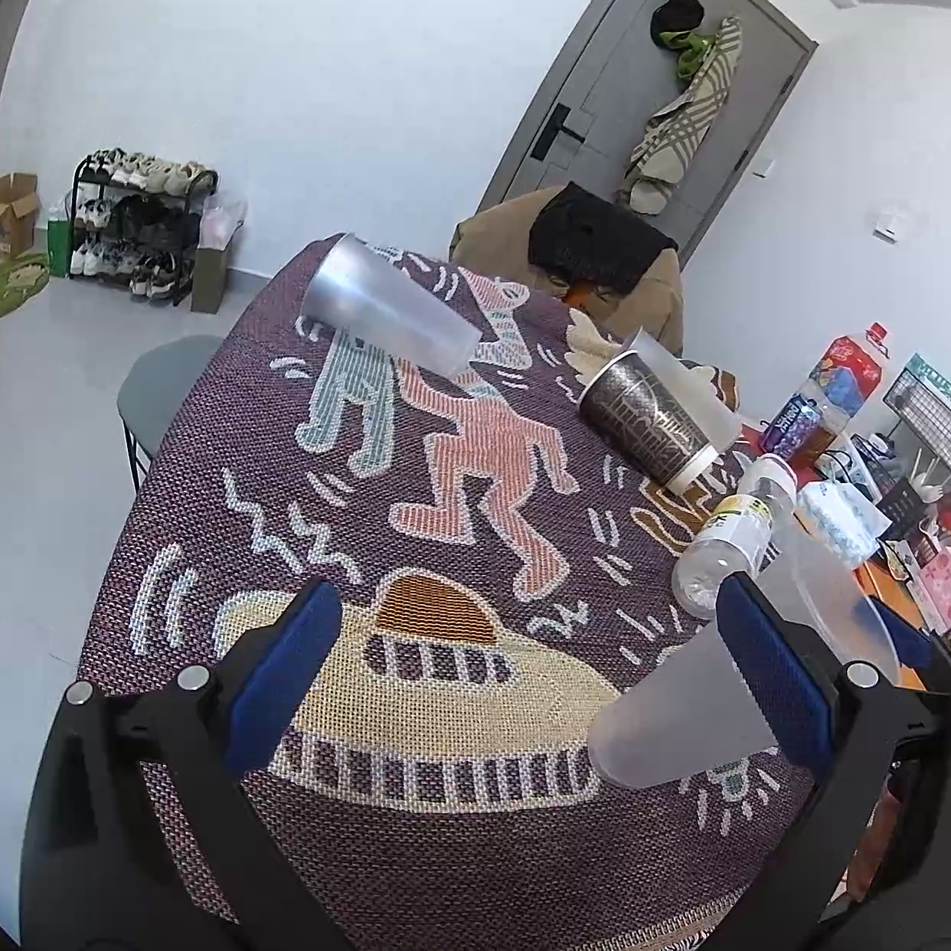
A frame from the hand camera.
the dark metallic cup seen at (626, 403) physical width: 0.07 metres
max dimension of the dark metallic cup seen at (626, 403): 0.14 metres
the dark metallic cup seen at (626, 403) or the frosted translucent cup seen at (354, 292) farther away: the dark metallic cup
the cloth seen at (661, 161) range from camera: 1.43 metres
